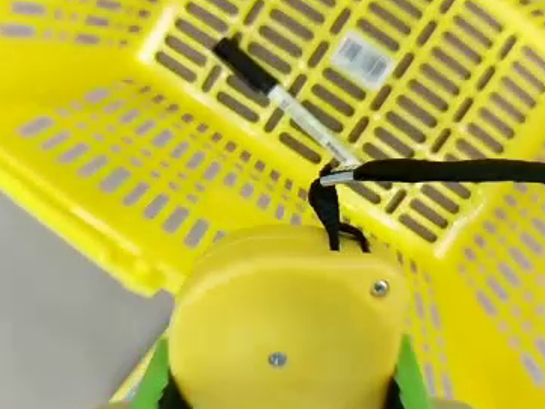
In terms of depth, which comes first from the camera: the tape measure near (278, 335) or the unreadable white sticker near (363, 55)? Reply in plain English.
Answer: The tape measure, I think.
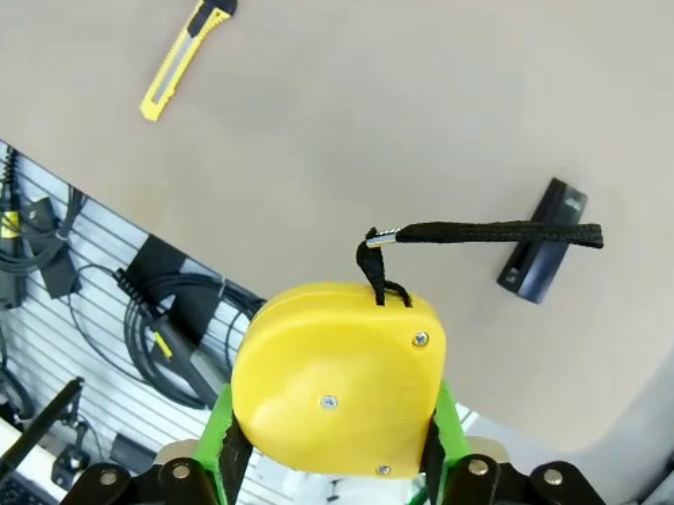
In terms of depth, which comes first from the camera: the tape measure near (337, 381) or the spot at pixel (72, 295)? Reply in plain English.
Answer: The tape measure near (337, 381), I think.
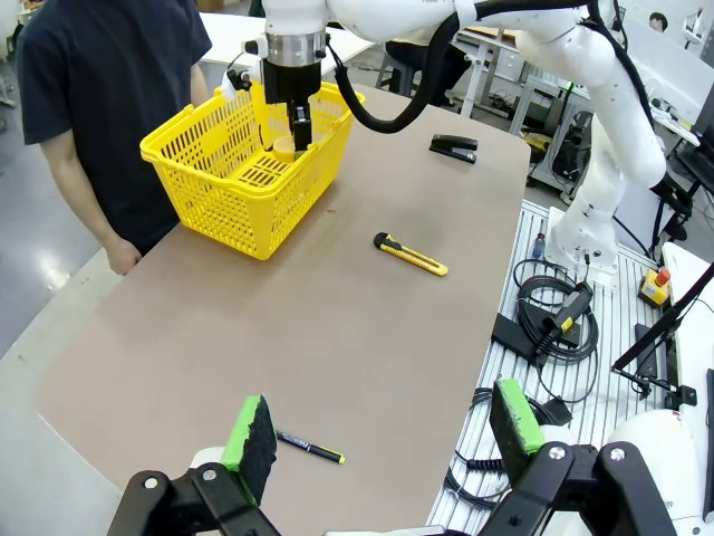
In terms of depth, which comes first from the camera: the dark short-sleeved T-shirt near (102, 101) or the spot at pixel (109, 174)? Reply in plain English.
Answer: The dark short-sleeved T-shirt near (102, 101), I think.
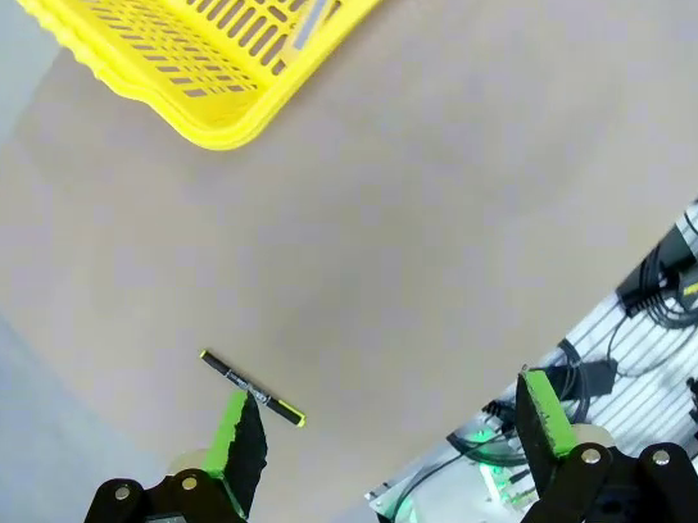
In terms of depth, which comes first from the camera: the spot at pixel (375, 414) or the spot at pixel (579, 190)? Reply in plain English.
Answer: The spot at pixel (579, 190), I think.
